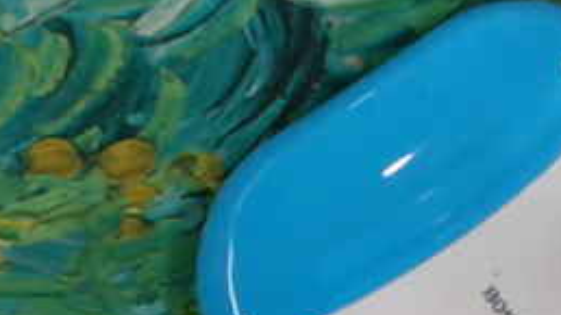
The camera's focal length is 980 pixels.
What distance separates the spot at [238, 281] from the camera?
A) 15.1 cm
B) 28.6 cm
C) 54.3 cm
B)
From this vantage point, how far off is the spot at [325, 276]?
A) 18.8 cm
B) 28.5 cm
B)
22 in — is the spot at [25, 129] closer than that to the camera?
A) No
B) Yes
B)
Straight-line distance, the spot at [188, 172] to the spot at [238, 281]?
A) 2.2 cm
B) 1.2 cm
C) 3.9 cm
C)
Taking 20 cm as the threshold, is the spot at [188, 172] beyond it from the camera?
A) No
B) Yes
B)
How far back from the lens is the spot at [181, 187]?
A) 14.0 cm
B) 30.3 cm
B)
